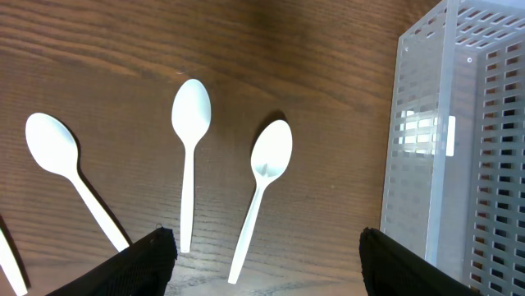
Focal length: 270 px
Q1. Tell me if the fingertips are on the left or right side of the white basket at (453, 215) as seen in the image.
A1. left

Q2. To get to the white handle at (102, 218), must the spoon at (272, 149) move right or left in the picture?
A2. left

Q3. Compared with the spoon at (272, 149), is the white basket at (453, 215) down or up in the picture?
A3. down

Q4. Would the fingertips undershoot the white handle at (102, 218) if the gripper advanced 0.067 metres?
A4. yep

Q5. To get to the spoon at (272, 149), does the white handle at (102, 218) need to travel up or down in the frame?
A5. up

